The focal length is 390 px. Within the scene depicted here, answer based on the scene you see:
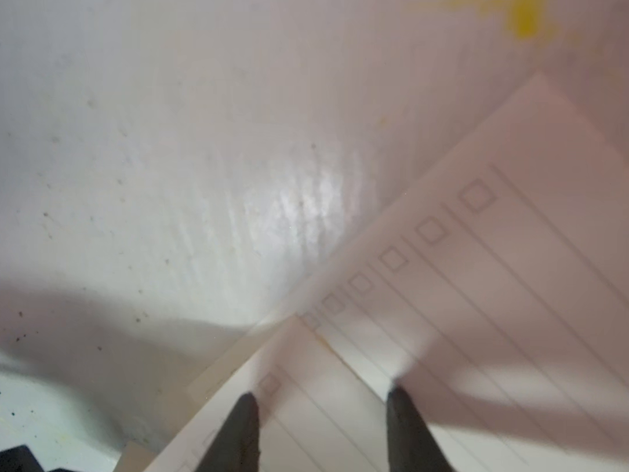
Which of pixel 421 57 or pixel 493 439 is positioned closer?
pixel 421 57

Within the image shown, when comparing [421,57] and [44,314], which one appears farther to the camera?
[44,314]

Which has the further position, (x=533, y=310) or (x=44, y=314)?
(x=44, y=314)

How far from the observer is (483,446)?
9.7 centimetres

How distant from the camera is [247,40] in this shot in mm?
61

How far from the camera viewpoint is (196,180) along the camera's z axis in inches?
3.33

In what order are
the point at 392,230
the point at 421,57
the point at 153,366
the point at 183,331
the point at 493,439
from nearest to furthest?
the point at 421,57 < the point at 392,230 < the point at 493,439 < the point at 183,331 < the point at 153,366

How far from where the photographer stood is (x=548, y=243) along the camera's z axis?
0.063m

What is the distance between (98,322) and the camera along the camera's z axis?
14.4cm

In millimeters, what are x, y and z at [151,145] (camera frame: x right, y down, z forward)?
(-35, -19, 83)

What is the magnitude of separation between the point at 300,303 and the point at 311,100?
0.157 feet

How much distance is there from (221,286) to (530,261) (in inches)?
2.82

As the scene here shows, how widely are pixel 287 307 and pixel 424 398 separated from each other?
0.038 meters

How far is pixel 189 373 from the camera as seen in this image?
139mm

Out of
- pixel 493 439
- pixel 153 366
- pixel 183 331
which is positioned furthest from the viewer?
pixel 153 366

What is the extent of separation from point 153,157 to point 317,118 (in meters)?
0.041

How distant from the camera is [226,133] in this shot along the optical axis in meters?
0.074

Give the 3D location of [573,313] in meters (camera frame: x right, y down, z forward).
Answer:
(0.046, 0.012, 0.069)

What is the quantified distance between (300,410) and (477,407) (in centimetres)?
4.8

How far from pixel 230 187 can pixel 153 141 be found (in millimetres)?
19

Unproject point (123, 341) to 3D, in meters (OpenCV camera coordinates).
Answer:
(-0.067, 0.034, 0.144)

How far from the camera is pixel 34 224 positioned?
0.403ft

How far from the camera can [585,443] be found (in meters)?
0.084
